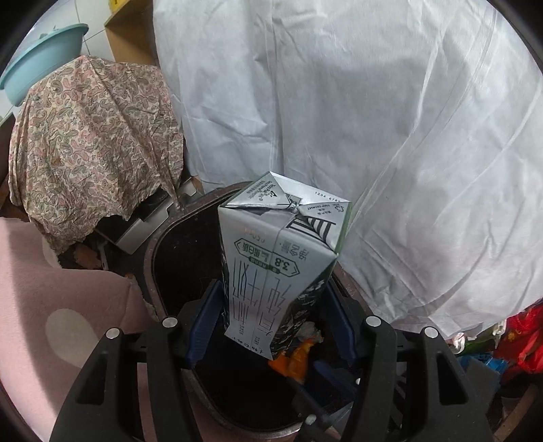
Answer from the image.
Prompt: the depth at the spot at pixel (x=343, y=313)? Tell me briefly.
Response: 8.1 cm.

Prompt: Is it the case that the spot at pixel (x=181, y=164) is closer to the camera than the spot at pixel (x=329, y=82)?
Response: no

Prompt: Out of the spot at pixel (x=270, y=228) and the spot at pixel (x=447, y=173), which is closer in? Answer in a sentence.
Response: The spot at pixel (x=270, y=228) is nearer.

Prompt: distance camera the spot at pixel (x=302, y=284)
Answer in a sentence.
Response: Its depth is about 7.8 cm.

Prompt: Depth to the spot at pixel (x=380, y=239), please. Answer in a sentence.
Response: The spot at pixel (x=380, y=239) sits about 20.5 cm away.

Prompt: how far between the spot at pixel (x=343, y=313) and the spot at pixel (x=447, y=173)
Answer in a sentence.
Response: It comes to 13.2 cm.

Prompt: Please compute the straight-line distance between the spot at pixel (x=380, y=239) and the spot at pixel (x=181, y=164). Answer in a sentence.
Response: My estimate is 70.7 cm.

